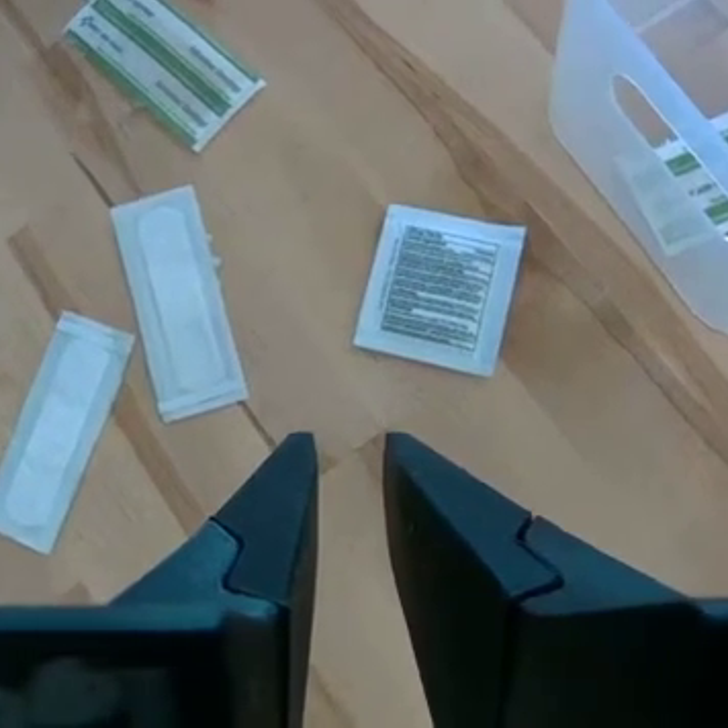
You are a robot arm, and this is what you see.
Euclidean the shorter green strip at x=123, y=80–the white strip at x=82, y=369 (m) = 0.123
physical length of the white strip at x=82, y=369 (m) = 0.089
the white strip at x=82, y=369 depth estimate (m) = 0.262
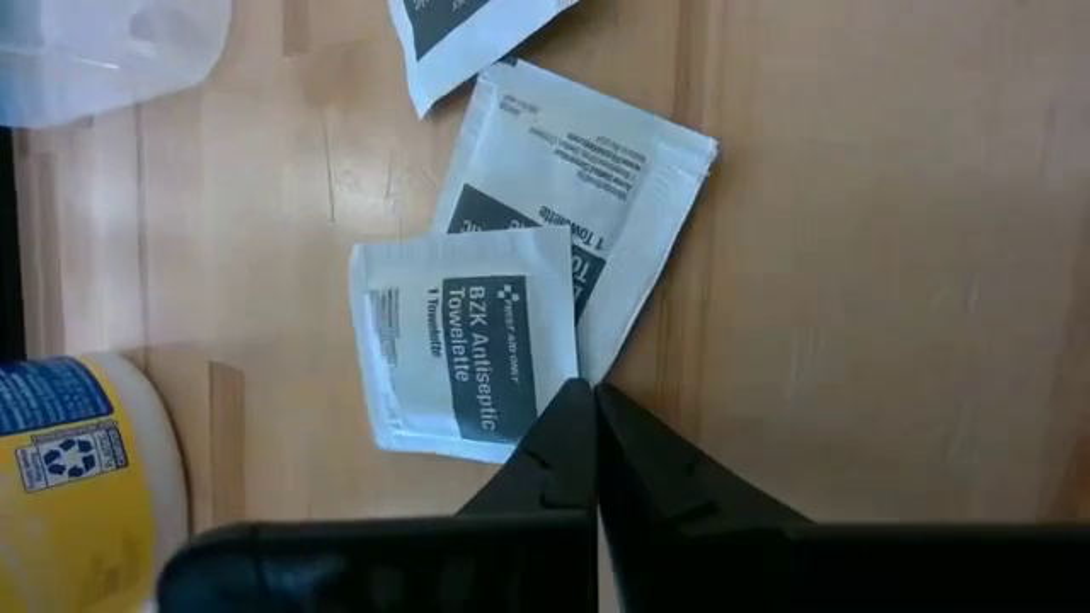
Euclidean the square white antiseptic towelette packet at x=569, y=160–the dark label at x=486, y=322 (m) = 0.037
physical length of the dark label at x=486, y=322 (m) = 0.036
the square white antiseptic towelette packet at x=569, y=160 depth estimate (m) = 0.109
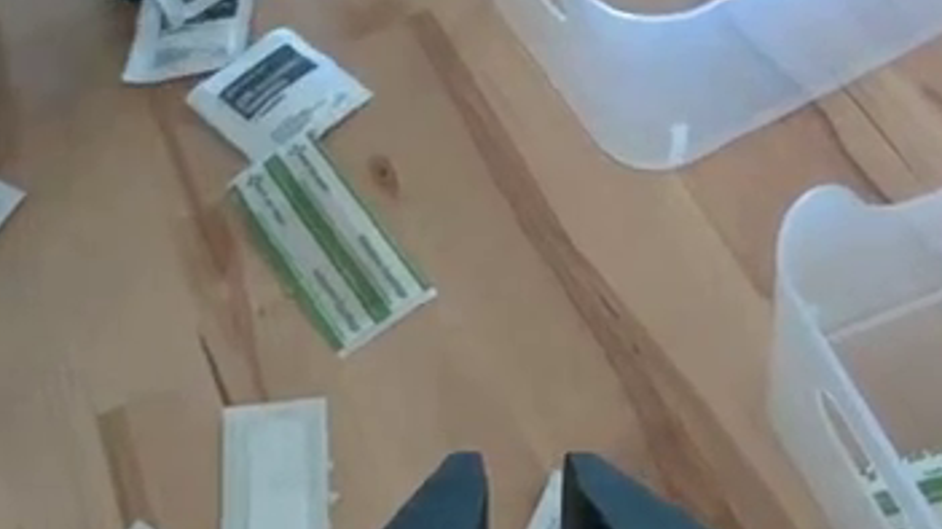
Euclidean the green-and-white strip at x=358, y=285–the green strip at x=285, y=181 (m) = 0.057
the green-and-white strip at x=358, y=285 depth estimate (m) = 0.306
